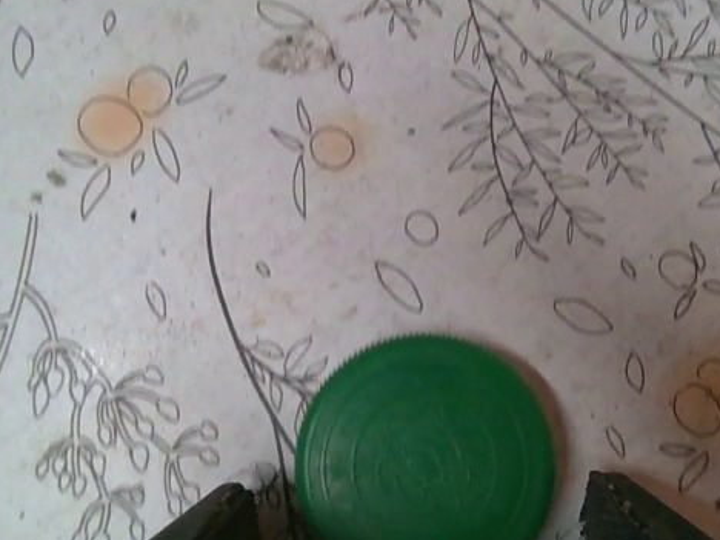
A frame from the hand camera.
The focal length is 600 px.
the spot at (x=566, y=160) observed depth:
4.2 inches
the spot at (x=0, y=346) distance to camera:
4.3 inches
the spot at (x=196, y=363) distance from viewpoint:
4.1 inches
